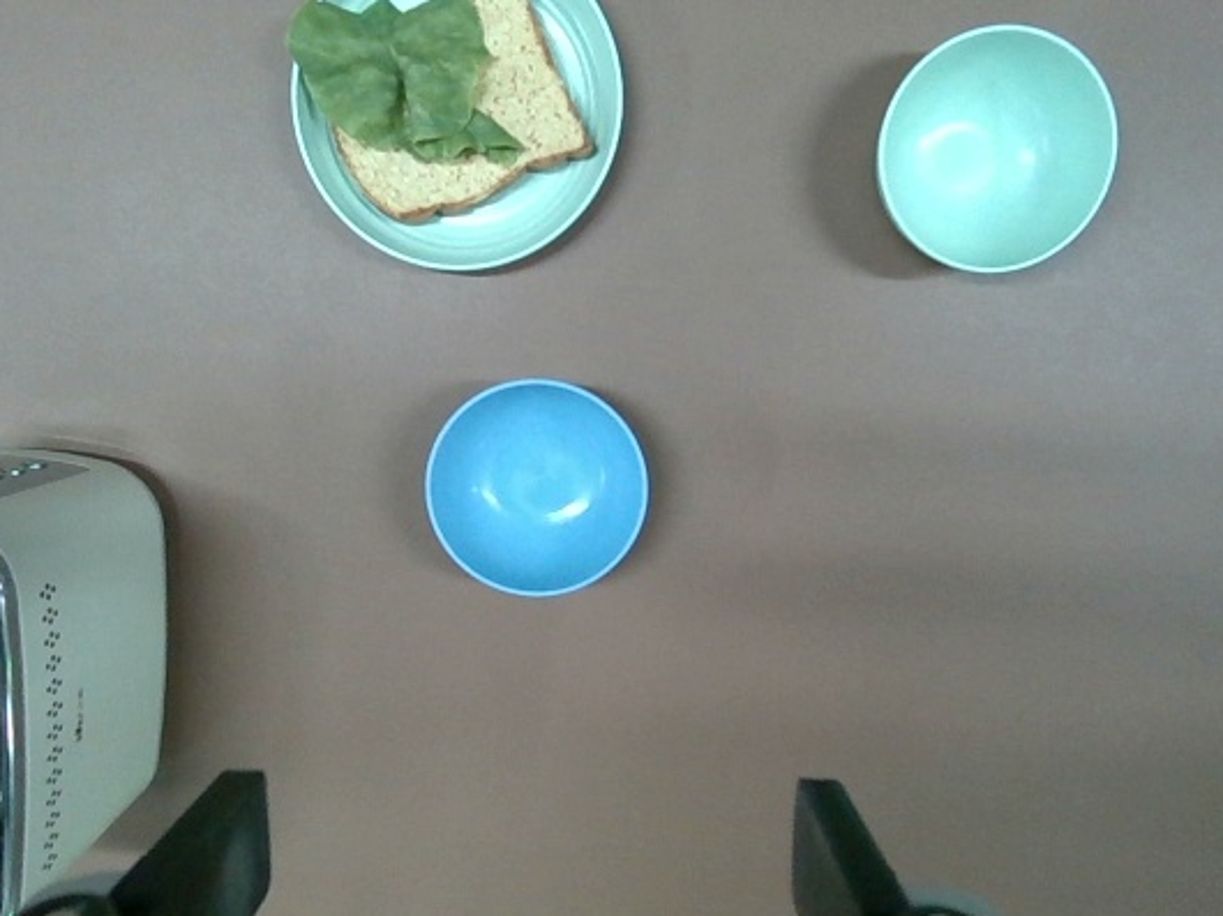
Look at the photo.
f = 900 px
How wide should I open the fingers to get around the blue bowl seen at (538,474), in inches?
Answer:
roughly 5 in
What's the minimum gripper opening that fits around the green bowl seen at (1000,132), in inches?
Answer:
roughly 5 in
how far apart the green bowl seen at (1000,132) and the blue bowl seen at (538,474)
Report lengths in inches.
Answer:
roughly 14 in
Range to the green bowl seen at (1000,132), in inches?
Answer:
roughly 21 in
